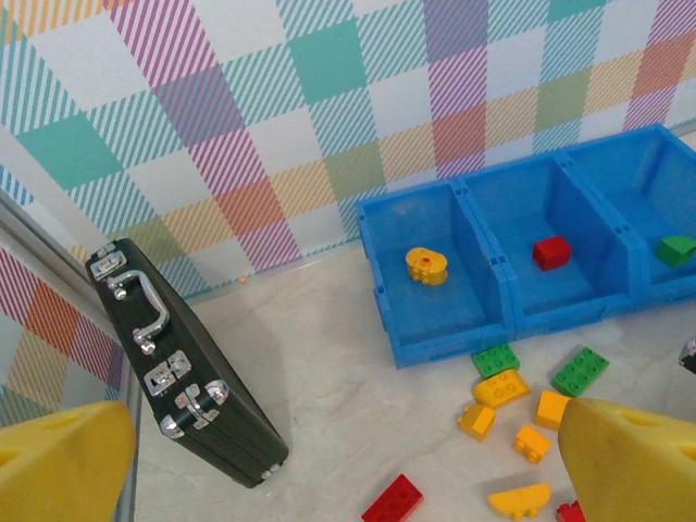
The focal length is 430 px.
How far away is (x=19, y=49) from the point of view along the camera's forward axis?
45.3cm

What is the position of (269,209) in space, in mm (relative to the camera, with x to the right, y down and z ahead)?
(-116, -85, 685)

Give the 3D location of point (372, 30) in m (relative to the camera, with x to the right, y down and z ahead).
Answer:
(0.039, -0.292, 0.535)

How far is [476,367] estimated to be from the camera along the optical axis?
0.551 meters

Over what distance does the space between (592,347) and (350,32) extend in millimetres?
501

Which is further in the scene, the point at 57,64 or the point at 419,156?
the point at 419,156

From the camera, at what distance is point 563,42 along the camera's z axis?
2.008 ft

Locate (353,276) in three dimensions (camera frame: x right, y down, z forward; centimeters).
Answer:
(2.0, 2.4, 70.4)

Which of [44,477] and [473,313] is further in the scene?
[473,313]

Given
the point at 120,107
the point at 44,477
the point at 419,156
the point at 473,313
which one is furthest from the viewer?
the point at 419,156

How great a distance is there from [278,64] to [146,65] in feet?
0.512

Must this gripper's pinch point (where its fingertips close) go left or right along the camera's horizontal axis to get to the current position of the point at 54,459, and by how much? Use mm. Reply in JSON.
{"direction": "left", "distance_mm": 48}

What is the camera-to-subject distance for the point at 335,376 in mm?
592

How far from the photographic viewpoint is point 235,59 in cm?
51.6

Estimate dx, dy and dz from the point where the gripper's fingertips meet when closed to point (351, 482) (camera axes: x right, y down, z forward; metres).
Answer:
(0.011, 0.223, 0.406)

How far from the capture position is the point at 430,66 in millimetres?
587

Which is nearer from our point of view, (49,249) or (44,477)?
(44,477)

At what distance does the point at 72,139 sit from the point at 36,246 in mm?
169

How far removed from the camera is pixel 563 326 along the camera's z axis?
53.7 cm

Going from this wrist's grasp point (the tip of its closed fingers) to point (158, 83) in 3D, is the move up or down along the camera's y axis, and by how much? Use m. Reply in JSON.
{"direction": "up", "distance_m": 0.252}

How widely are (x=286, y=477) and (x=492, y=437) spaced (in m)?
0.251

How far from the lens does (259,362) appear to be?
63.3cm

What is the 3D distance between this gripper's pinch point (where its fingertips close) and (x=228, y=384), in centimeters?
35.0

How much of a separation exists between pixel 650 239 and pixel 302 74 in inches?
21.50

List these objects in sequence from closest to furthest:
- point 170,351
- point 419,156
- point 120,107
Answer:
point 170,351 → point 120,107 → point 419,156

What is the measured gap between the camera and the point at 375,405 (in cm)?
55.4

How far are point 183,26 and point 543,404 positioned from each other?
590mm
